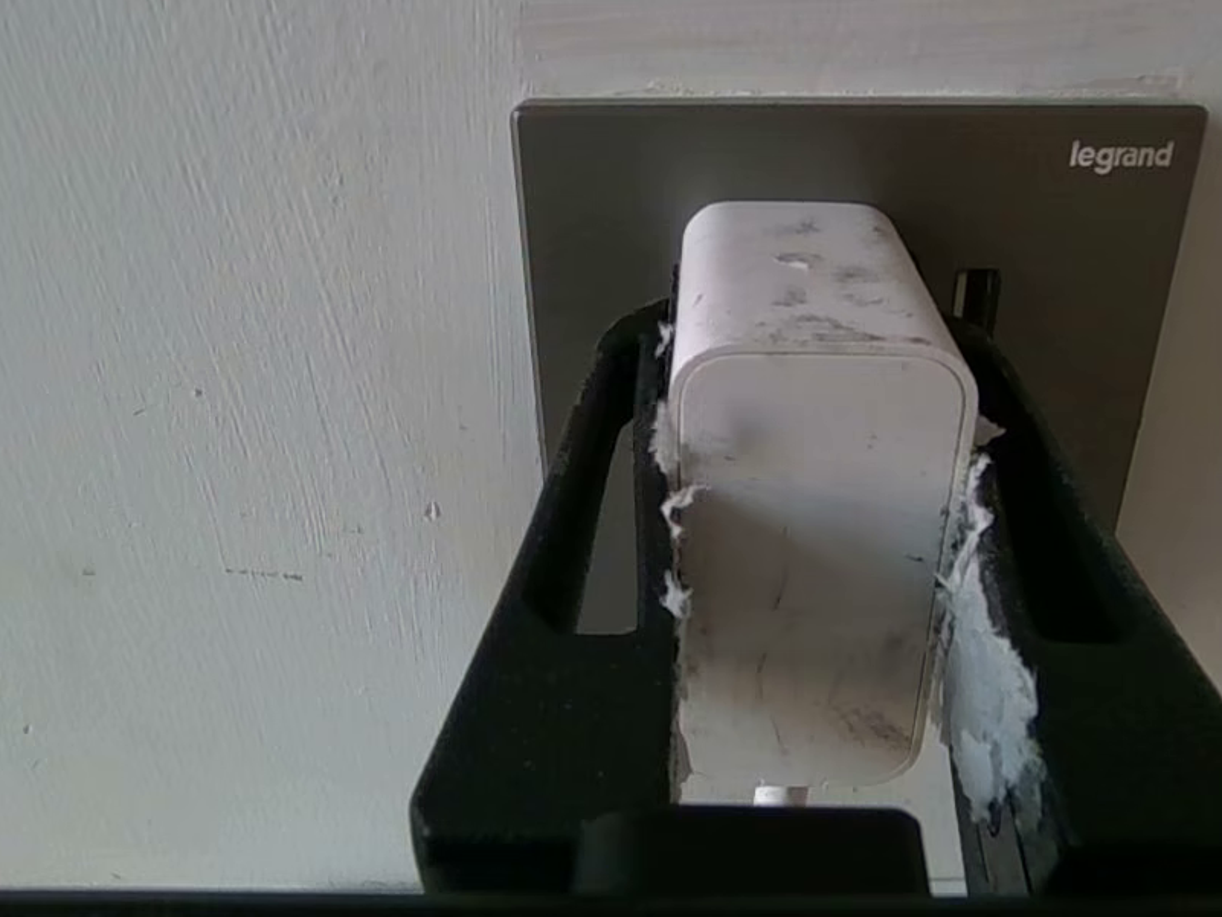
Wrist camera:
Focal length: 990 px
The object referred to as the adapter at (818, 490) is roughly 6.9 cm long.
The width across the adapter at (818, 490) works out to 2.8 cm.
From where the picture was taken, the dark grey wall socket at (586, 215) is about 12.9 cm away.
Along the camera's viewing axis, the adapter at (818, 490) is 9.8 cm out.
